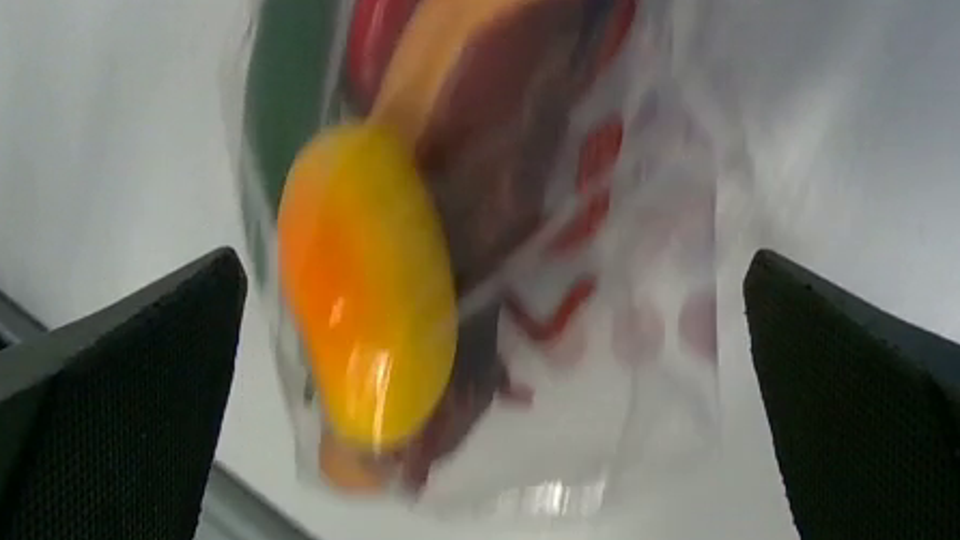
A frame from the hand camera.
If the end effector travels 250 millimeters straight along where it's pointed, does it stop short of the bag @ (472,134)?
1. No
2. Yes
1
